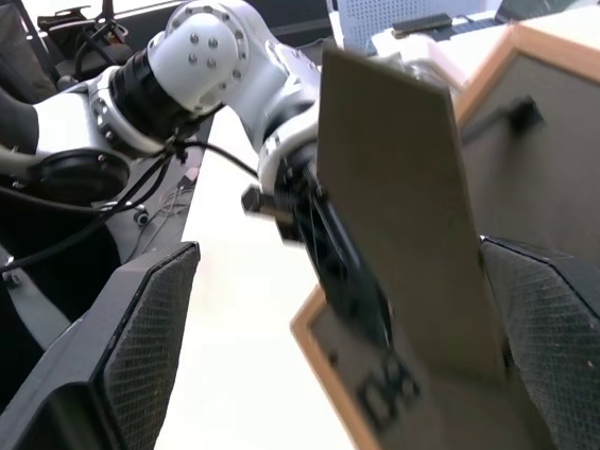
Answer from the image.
Operator: Give me the depth of the surface at x=584, y=380.
Robot: 66 mm
Operator: From the camera, how far is the surface at x=69, y=158?
Robot: 287 mm
Operator: Guess how far the surface at x=315, y=315 is from the lens.
Robot: 235 mm
Operator: What's the as-the-crow-flies distance from the surface at x=464, y=42 to the surface at x=315, y=315?
Robot: 563 mm
Operator: how far is the surface at x=584, y=380 from the surface at x=69, y=158 in real life
Robot: 310 mm
Operator: What's the distance from my viewpoint to the surface at x=191, y=116?
Robot: 288 mm
